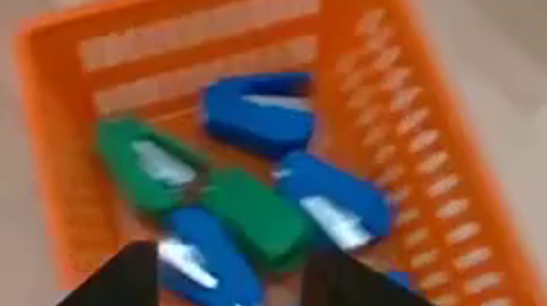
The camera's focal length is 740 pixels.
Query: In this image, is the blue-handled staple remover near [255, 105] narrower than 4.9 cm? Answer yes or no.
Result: Yes
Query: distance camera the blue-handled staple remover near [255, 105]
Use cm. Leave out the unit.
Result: 23.9
